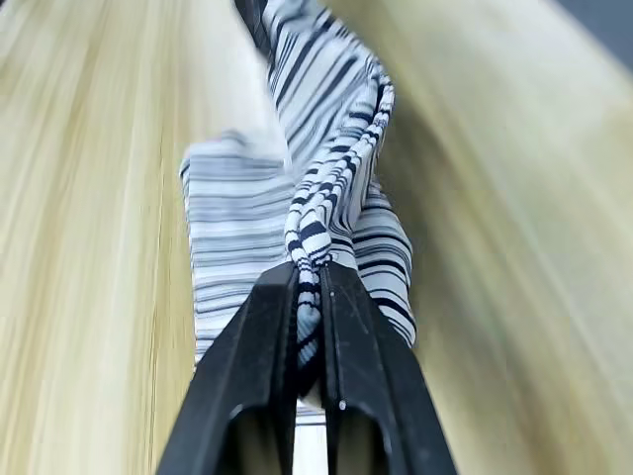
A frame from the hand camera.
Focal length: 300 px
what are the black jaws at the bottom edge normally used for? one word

gripping

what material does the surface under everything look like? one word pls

wood

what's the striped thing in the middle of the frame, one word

cloth

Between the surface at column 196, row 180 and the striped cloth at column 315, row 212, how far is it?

~15.7 centimeters

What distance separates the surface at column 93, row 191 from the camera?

33.8 centimeters from the camera.

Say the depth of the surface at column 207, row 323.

About 19.0 centimeters from the camera.

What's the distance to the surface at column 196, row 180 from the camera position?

It's 22.4 centimeters away.

